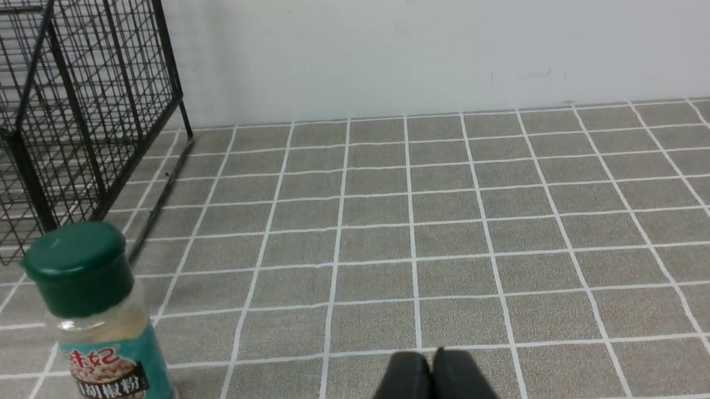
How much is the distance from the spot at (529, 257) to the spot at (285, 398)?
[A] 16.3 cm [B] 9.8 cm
A
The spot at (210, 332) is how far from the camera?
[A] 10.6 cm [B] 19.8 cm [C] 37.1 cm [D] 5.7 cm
C
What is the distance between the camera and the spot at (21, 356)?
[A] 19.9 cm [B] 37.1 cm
B
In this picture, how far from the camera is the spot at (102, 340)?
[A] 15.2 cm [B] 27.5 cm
B
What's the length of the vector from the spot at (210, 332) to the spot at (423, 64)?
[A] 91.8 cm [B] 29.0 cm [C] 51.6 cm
B
